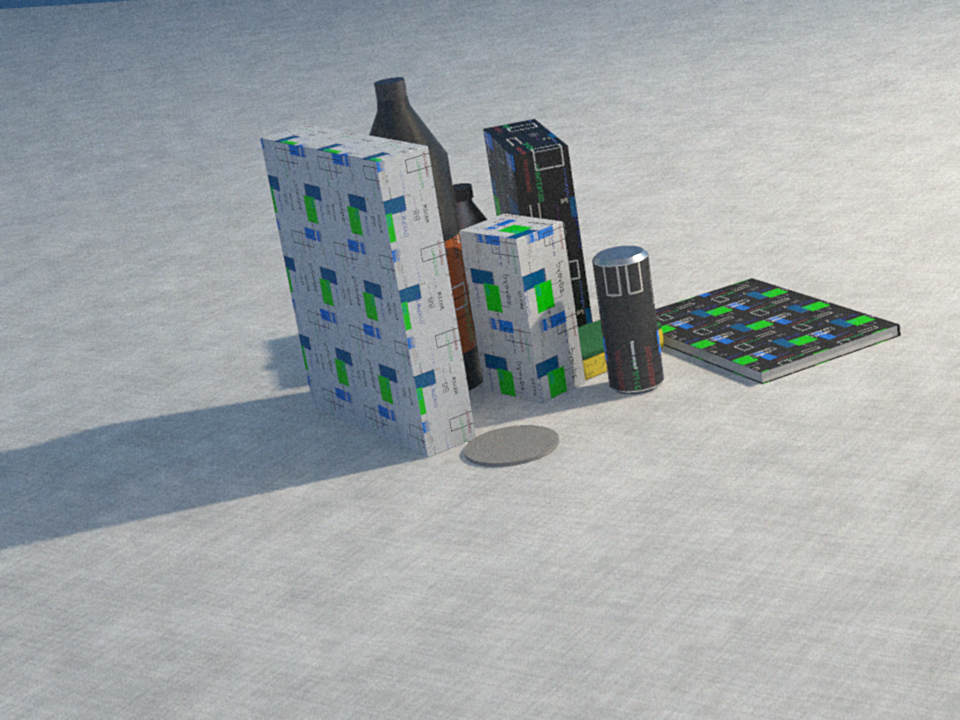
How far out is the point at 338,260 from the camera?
168.8 cm

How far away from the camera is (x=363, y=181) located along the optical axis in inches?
63.01

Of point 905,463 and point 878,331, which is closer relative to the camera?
point 905,463

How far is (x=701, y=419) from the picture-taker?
1.648 metres

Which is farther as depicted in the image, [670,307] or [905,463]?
[670,307]

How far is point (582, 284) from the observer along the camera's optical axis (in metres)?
1.888

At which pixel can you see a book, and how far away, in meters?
[767,329], 1.810 meters

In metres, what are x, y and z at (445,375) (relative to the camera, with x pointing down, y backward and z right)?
(0.014, -1.654, -0.031)

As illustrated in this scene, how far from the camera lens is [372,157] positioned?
5.205 ft

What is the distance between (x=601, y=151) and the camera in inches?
106.05

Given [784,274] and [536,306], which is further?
[784,274]

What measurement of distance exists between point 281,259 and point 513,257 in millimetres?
749

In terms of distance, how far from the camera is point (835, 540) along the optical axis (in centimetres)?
137.9

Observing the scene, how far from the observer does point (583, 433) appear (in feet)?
5.445

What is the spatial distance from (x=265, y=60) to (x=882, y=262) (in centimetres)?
226.1

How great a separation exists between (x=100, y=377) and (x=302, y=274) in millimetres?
387

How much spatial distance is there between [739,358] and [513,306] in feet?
0.728

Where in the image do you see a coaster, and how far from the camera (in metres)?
(511, 446), 1.646 metres

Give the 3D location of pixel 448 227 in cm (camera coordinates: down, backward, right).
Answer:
(-12.8, -176.2, -3.0)
